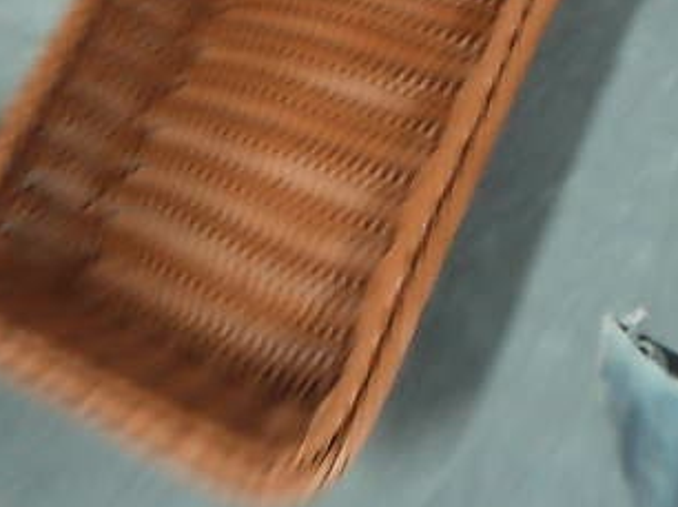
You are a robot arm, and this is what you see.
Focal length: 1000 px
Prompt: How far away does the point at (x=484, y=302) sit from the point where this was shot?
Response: 15.0 inches

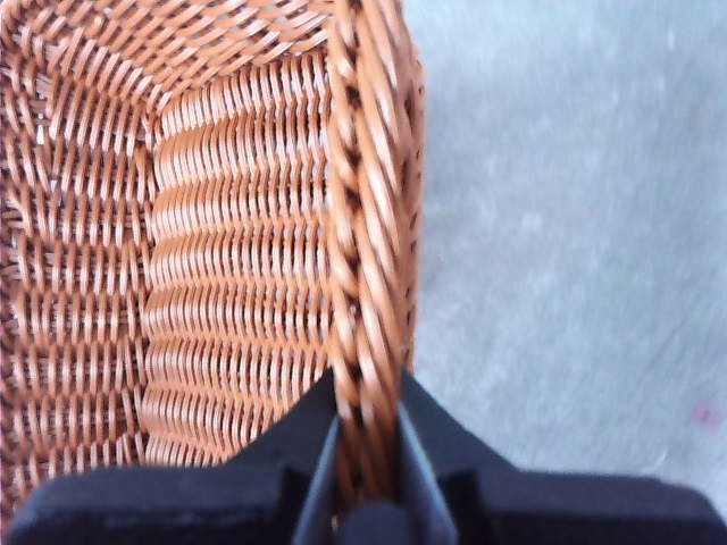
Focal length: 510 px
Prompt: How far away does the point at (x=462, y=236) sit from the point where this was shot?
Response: 11.8 inches

